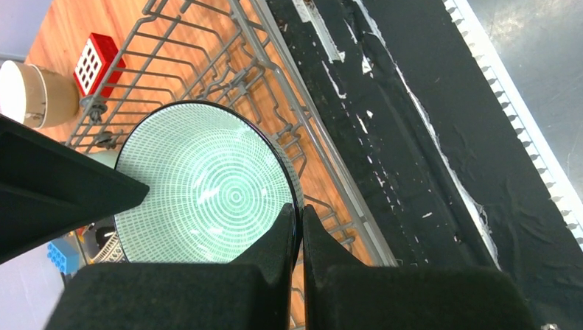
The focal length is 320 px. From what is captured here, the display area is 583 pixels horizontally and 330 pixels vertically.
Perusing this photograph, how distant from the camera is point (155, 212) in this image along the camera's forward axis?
19.1 centimetres

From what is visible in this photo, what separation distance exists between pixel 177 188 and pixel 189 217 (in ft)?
0.064

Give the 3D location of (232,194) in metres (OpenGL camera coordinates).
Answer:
(-0.035, -0.018, -0.189)

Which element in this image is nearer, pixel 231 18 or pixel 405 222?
pixel 405 222

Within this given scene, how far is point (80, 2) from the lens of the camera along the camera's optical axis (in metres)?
0.576

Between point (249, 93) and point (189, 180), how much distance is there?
206mm

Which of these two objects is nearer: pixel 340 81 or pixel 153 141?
pixel 153 141

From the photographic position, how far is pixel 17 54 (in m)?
0.778

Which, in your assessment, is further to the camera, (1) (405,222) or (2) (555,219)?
(1) (405,222)

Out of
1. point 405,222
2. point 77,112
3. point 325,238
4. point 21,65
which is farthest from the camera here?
point 77,112

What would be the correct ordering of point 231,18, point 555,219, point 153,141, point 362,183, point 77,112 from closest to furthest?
1. point 153,141
2. point 555,219
3. point 362,183
4. point 231,18
5. point 77,112

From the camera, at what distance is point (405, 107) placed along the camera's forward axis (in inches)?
10.91

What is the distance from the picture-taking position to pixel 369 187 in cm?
30.6

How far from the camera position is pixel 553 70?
0.708ft

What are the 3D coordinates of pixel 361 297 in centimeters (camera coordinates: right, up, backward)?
(0.7, -1.3, -3.1)

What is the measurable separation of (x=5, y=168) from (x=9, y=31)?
0.826 metres

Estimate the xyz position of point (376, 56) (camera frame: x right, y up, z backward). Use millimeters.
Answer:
(77, 98, -286)

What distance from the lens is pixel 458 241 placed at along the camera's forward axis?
10.31 inches

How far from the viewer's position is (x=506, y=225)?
0.787 ft

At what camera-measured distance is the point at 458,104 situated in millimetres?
251

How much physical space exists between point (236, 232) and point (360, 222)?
146 millimetres

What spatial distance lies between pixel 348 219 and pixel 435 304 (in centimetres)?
29.5
